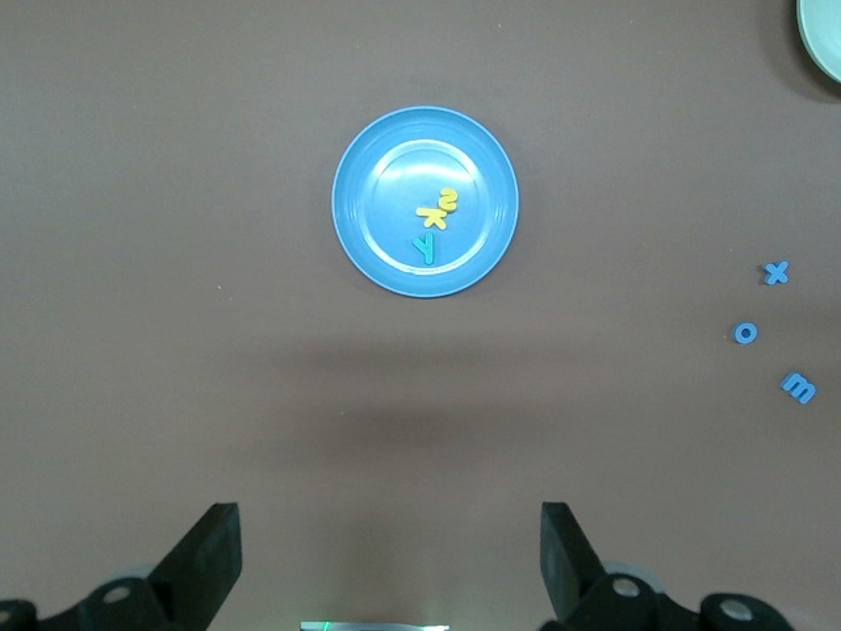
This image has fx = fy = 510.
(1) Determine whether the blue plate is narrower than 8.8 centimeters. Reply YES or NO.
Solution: NO
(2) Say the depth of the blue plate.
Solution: approximately 54.9 centimeters
